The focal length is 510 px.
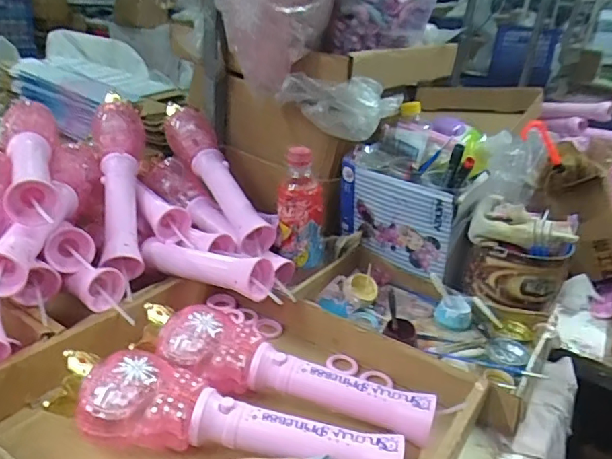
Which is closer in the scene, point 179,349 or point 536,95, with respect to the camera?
point 179,349

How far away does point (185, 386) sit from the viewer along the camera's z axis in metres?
0.46

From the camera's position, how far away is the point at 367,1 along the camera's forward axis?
0.70 metres

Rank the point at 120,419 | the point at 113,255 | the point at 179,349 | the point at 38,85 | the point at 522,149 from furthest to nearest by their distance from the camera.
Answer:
the point at 38,85 → the point at 522,149 → the point at 113,255 → the point at 179,349 → the point at 120,419

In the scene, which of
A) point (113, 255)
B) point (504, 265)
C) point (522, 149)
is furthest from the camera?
point (522, 149)

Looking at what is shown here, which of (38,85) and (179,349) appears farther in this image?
(38,85)

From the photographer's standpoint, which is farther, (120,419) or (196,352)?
(196,352)

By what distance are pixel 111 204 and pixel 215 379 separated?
0.887ft

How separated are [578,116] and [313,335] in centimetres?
101.1

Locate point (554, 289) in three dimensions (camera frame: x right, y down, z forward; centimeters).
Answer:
(32.4, 7.9, 66.8)

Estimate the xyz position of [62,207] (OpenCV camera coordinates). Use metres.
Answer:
(-0.294, -0.026, 0.619)

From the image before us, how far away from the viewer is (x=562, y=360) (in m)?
0.64

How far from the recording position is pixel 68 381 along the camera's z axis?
0.45m

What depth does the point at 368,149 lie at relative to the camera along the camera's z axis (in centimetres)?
76.2

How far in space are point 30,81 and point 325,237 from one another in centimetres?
77.5

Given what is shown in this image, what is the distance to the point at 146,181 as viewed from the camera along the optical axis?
0.77 metres

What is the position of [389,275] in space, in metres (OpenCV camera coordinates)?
(0.122, 0.068, 0.754)

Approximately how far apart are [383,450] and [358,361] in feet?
0.57

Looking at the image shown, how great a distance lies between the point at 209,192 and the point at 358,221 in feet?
0.72

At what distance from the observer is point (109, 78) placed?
3.764 ft

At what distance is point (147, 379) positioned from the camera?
45.3 cm

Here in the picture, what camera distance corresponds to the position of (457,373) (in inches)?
21.12

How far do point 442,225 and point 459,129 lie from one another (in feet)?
1.09
